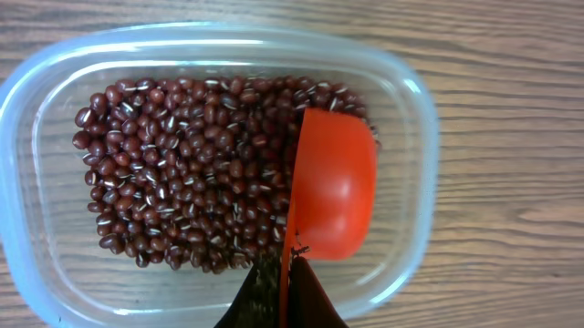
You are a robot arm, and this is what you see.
Q1. How much distance separates the camera from the spot at pixel (505,35)?
A) 289 millimeters B) 195 millimeters
A1. B) 195 millimeters

Q2. The spot at pixel (317,50) is further than the spot at pixel (230,100) by how much?
A) 33 millimeters B) 65 millimeters
A2. A) 33 millimeters

Q3. Which one's nearer, the spot at pixel (328,26) or the spot at pixel (557,296)?
A) the spot at pixel (557,296) B) the spot at pixel (328,26)
A3. B) the spot at pixel (328,26)

Q4. The spot at pixel (328,26) and the spot at pixel (51,31): distance?
A) 101 millimeters B) 146 millimeters
A4. B) 146 millimeters

Q5. Depth of the spot at pixel (173,190) from the viewer?
A) 200 millimeters B) 136 millimeters
A5. B) 136 millimeters

Q6. Could you estimate how far the spot at pixel (51,31) is from the camera?
A) 148 millimeters B) 229 millimeters C) 95 millimeters
A6. A) 148 millimeters

Q7. Estimate the real-world distance between the spot at pixel (505,35) and the spot at pixel (557,296).
A) 110 millimeters B) 471 millimeters C) 53 millimeters D) 227 millimeters
A7. D) 227 millimeters

